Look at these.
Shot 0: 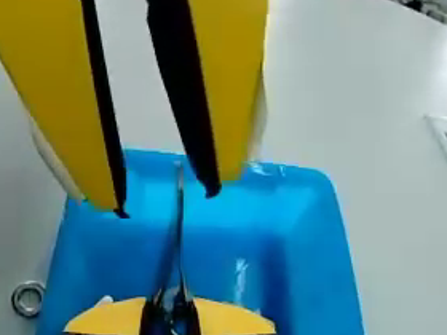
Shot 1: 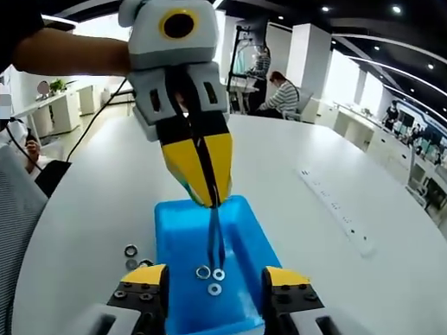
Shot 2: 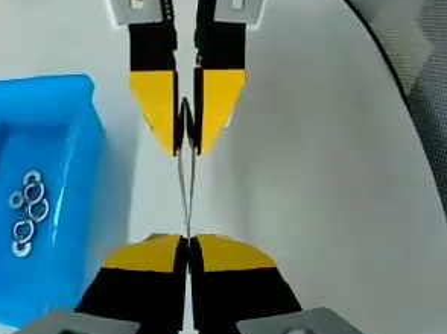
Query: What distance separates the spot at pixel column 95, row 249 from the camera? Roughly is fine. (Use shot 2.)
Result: 19 centimetres
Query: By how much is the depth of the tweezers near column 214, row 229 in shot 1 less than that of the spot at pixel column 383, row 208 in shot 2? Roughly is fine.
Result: 7 centimetres
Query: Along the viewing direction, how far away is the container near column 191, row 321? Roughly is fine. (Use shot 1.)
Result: 14 centimetres
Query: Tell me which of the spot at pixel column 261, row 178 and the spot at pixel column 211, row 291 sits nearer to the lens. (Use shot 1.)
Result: the spot at pixel column 211, row 291
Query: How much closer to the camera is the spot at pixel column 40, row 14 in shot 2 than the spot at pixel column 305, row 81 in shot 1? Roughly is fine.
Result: 320 centimetres
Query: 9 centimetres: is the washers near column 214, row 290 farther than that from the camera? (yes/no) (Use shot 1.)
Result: yes
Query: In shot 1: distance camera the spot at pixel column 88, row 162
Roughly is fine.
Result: 37 centimetres
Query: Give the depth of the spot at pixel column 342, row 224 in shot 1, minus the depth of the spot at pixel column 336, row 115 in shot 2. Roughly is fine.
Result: 5 centimetres
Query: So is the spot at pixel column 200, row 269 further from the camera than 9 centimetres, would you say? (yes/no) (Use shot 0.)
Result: yes
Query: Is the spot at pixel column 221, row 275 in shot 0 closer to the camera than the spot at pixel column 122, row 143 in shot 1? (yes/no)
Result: yes
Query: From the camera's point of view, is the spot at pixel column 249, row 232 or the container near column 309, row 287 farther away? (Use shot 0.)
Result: the spot at pixel column 249, row 232
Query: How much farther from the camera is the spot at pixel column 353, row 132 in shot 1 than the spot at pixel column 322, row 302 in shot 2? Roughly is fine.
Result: 241 centimetres
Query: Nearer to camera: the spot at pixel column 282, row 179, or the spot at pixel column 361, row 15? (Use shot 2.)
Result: the spot at pixel column 282, row 179
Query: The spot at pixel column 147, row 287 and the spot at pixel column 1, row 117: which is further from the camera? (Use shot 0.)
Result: the spot at pixel column 1, row 117
